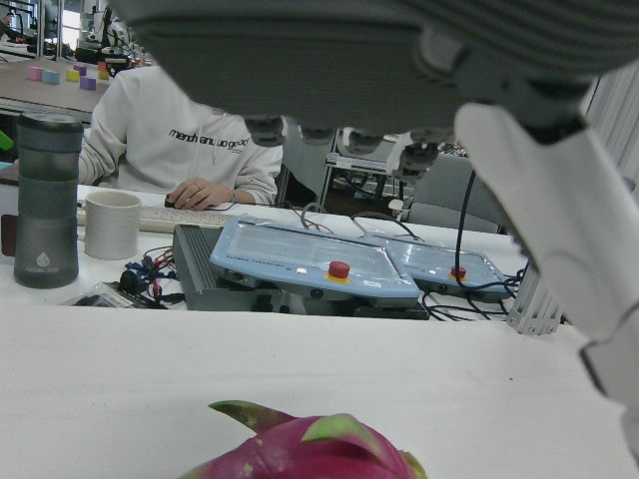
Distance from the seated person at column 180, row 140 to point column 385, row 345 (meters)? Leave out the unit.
0.979
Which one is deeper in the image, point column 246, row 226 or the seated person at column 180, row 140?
seated person at column 180, row 140
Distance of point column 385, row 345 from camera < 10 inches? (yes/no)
no
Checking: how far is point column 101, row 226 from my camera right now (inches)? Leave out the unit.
28.9
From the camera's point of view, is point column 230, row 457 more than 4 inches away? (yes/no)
yes
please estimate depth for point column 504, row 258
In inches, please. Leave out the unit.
47.2
